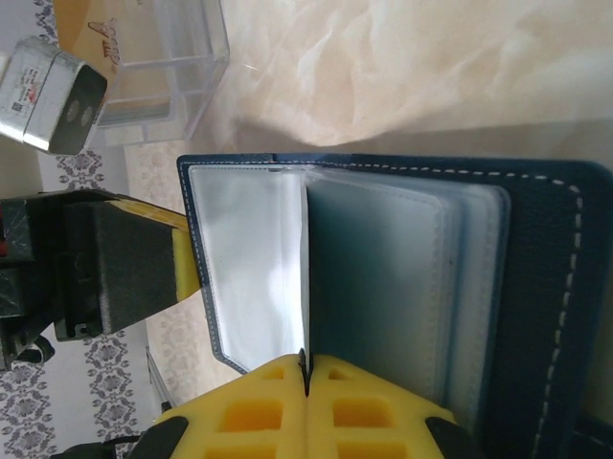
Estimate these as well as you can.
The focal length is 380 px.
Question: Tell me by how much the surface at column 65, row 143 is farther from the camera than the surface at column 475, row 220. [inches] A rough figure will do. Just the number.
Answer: 4

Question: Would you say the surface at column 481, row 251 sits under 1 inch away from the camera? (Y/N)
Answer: N.

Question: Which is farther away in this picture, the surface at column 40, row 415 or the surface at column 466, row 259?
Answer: surface at column 40, row 415

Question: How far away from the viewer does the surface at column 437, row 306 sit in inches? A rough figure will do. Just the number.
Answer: 3

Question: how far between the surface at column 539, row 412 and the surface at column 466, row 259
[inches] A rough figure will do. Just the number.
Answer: 1

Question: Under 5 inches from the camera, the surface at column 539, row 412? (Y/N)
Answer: Y.

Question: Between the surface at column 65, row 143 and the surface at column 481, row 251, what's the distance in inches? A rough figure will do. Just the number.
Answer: 7

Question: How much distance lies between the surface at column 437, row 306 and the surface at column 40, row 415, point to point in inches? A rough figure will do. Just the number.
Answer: 32

